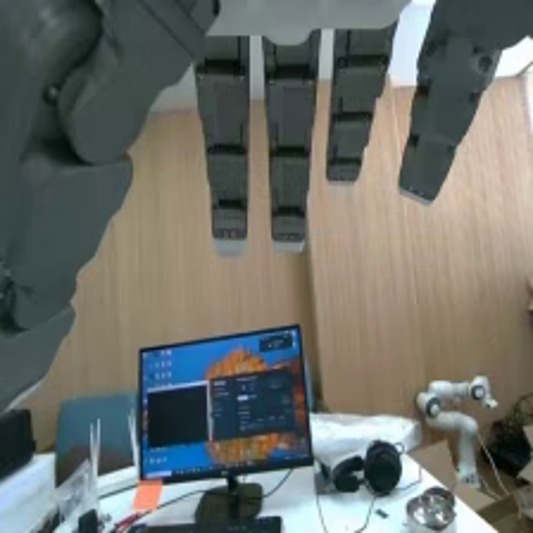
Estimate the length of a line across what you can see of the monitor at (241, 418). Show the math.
Actual span ≈ 53.1 cm
Edges: (142, 427), (308, 413)
Apparent span = √((308 − 142)² + (427 − 413)²) = 167 px
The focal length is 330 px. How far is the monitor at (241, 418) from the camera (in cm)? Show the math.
Depth = focal length × actual span / apparent span = 330 × 53.1 / 167 = 104.9 cm
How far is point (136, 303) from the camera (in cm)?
268.1
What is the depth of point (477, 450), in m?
2.603
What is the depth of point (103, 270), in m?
2.688
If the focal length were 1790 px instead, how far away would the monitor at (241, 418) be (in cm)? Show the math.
Depth = focal length × actual span / apparent span = 1790 × 53.1 / 167 = 569.2 cm
